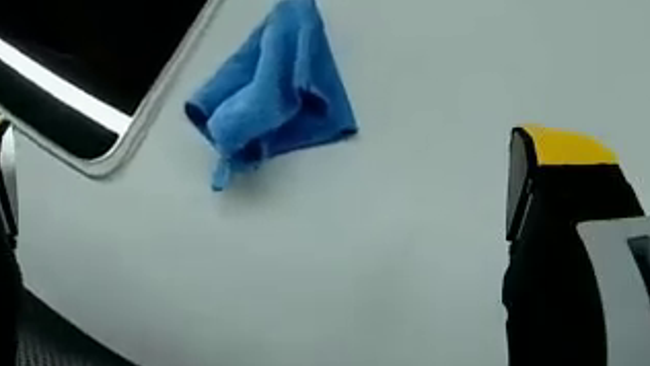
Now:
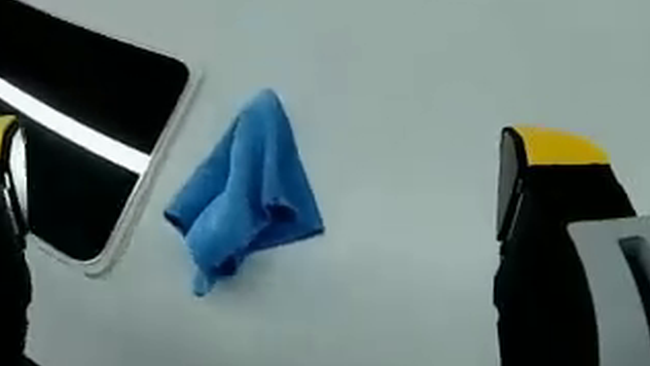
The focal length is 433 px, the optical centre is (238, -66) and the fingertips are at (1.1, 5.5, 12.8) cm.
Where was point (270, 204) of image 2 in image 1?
[302, 89]
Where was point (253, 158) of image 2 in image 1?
[285, 46]
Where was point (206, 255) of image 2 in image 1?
[230, 139]
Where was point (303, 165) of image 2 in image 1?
[336, 64]
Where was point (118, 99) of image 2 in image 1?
[144, 1]
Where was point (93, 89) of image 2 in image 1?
out of view
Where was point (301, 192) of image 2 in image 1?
[333, 87]
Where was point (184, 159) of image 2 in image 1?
[210, 54]
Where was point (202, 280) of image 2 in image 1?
[223, 170]
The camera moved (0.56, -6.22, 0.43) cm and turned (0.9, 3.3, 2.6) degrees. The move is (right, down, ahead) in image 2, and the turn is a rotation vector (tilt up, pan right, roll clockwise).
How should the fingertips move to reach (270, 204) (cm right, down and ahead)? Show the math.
Match in image 1: (302, 89)
Lens distortion: too large to triangulate
Depth: about 19.2 cm
Right of the camera: about 1.6 cm
Down from the camera: about 14.0 cm
Offset = (right, down, depth) - fingertips = (1.6, 14.0, 19.2) - (1.1, 5.5, 12.8) = (0.5, 8.5, 6.4) cm
Is that point where the fingertips would close? no
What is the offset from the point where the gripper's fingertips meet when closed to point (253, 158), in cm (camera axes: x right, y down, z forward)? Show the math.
Match in image 1: (285, 46)
Lens distortion: too large to triangulate
Depth: about 21.6 cm
Right of the camera: about 0.8 cm
Down from the camera: about 12.3 cm
Offset = (right, down, depth) - fingertips = (0.8, 12.3, 21.6) - (1.1, 5.5, 12.8) = (-0.3, 6.8, 8.8) cm
Is that point where the fingertips would close? no
